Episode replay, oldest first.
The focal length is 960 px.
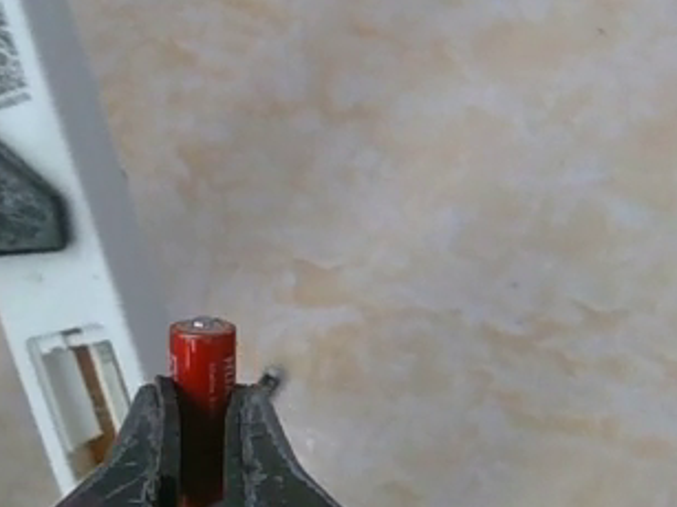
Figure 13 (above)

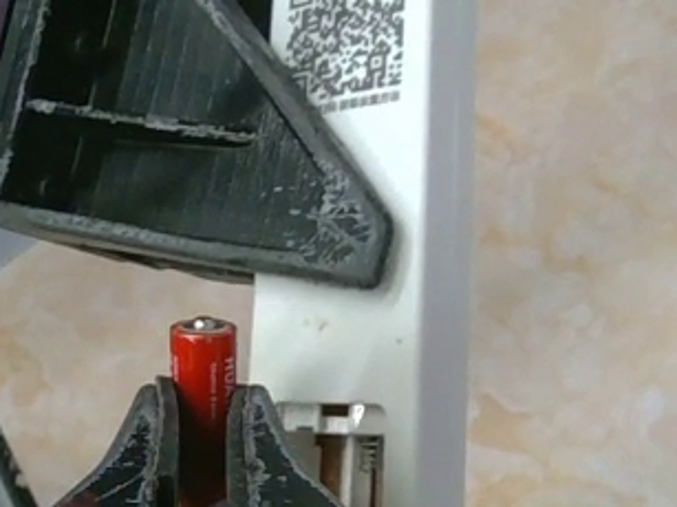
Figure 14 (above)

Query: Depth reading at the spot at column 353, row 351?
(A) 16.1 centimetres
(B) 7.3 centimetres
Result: (A)
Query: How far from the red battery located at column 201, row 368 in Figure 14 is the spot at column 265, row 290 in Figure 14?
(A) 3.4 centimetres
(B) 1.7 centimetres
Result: (A)
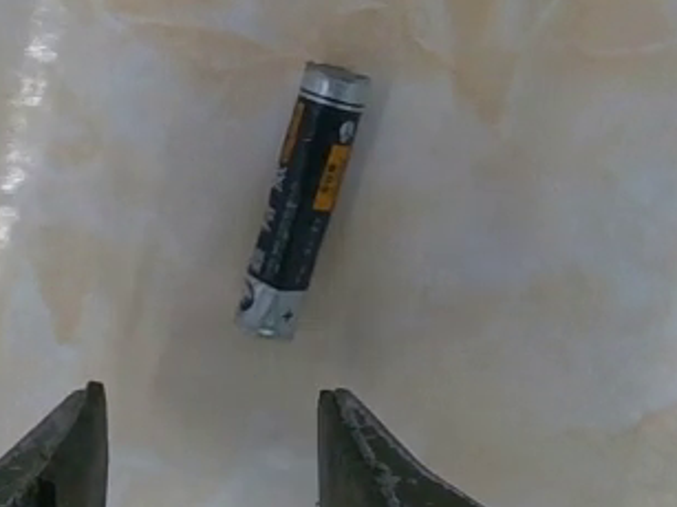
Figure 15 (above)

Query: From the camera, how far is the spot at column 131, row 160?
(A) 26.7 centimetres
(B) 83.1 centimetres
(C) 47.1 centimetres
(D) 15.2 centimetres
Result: (D)
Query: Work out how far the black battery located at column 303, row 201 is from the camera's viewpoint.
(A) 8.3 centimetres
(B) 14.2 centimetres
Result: (B)
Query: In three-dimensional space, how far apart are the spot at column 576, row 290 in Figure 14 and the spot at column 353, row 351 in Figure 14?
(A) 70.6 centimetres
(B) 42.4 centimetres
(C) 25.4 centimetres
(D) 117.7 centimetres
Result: (B)
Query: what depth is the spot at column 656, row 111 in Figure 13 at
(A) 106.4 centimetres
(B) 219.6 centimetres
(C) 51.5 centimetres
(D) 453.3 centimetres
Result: (C)
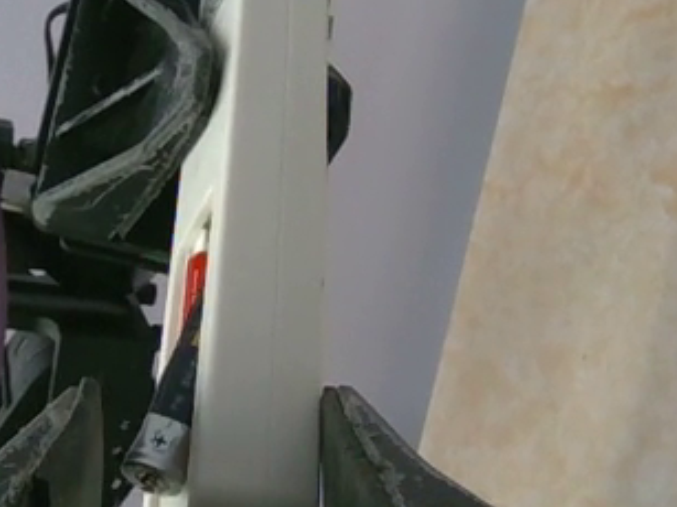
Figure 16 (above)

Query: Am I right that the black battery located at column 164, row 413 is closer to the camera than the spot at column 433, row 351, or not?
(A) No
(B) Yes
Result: (B)
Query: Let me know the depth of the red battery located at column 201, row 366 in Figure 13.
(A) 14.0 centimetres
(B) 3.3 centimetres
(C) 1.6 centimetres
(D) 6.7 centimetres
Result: (A)
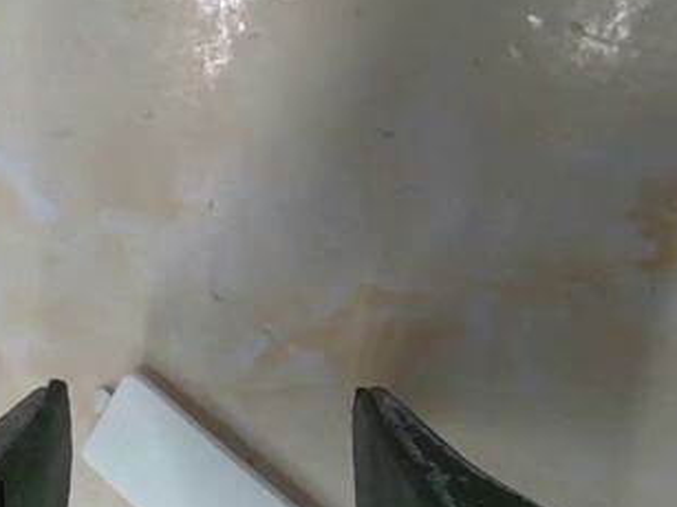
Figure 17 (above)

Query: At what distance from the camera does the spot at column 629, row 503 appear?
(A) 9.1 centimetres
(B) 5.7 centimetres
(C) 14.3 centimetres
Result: (C)
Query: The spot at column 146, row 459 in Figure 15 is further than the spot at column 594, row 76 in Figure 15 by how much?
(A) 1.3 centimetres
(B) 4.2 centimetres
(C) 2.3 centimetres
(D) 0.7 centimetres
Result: (C)
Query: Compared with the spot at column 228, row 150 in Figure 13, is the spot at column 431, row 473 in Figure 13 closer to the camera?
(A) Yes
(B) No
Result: (A)
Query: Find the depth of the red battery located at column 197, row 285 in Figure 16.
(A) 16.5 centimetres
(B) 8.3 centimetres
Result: (A)
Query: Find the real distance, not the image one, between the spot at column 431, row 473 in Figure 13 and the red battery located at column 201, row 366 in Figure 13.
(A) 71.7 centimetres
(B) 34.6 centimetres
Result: (B)
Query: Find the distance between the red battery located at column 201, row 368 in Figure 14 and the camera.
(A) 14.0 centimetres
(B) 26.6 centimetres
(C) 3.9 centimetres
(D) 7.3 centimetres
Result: (A)
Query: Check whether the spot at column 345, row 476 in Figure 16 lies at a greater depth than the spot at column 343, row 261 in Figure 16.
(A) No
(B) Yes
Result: (A)
